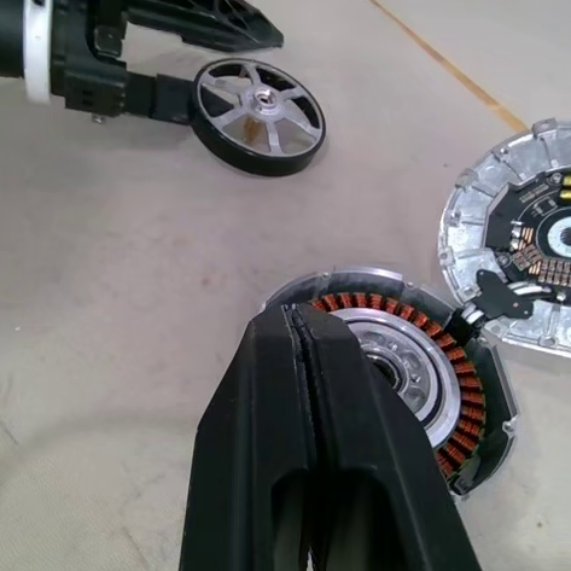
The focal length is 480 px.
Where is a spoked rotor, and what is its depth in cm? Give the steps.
Location: (261, 116)
Edge pixels: (193, 86), (318, 149)
Apparent size = √((318 − 193)² + (149 − 86)²) = 140 px
Real size ≈ 8.2 cm
Depth = focal length × real size / apparent size = 480 × 8.2 / 140 = 28.1 cm
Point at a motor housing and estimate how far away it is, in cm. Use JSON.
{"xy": [436, 372], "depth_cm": 17.0}
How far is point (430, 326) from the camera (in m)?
0.187
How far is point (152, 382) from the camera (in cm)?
18.1
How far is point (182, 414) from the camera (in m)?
0.173
